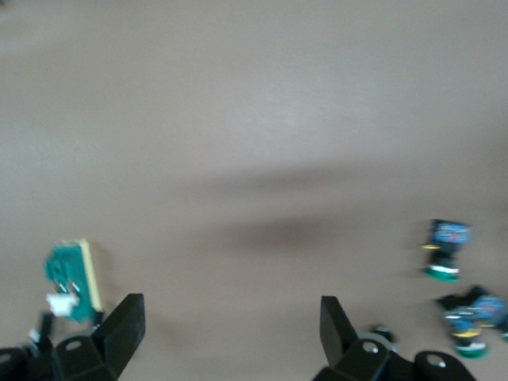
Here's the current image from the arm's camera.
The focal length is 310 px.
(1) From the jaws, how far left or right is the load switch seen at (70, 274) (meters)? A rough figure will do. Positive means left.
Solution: 0.26
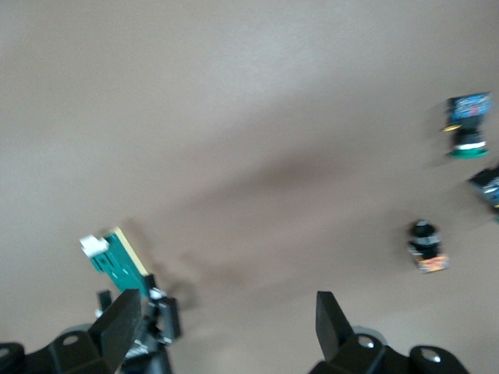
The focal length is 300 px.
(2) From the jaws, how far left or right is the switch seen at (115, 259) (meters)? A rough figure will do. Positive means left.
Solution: 0.20
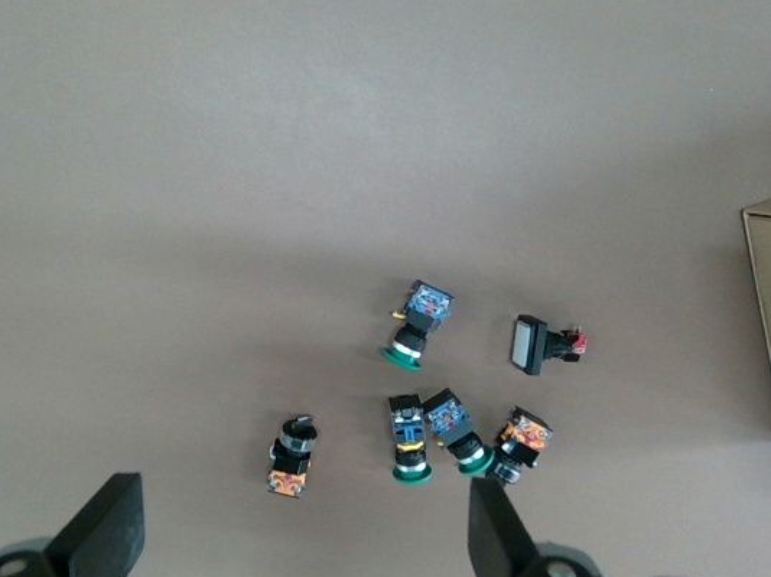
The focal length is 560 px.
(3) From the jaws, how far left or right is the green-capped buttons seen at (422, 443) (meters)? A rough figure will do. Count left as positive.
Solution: -0.08
